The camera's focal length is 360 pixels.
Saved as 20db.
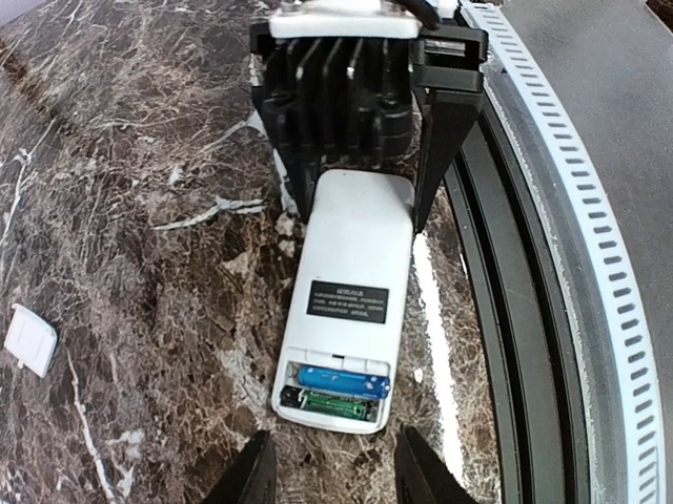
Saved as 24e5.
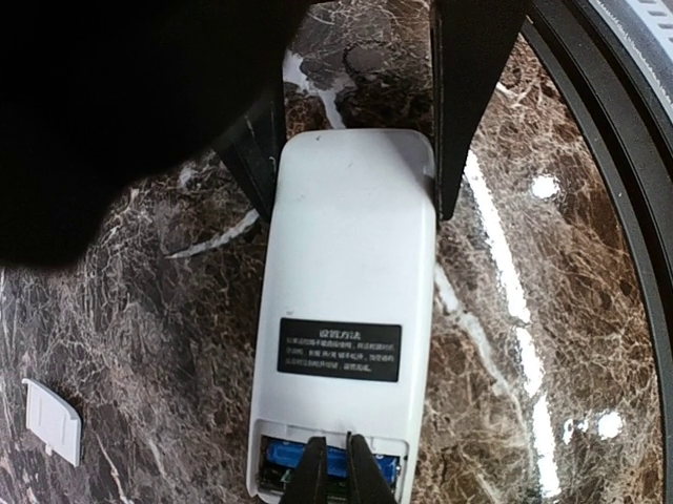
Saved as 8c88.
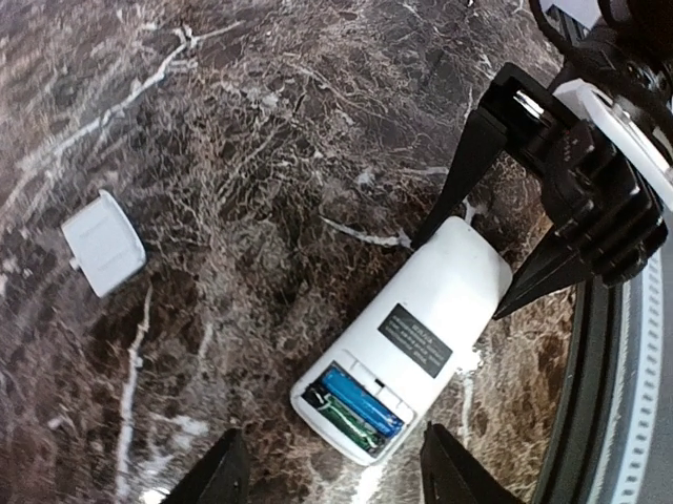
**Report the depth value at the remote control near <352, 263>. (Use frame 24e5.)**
Its depth is about 10.8 centimeters.

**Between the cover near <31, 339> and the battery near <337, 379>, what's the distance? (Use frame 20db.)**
roughly 20.3 centimeters

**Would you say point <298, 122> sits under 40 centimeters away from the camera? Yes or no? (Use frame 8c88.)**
Yes.

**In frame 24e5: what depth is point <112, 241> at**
It's about 15.2 centimeters away.

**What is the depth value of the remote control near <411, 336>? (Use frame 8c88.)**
Around 16.0 centimeters.

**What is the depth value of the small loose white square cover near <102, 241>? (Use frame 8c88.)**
The small loose white square cover near <102, 241> sits about 16.3 centimeters away.

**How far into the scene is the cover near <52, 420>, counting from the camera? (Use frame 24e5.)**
Around 13.7 centimeters.

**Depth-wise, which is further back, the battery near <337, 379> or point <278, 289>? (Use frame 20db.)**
Point <278, 289>, it's more distant.

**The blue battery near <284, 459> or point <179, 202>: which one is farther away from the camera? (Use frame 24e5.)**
Point <179, 202>, I'd say.

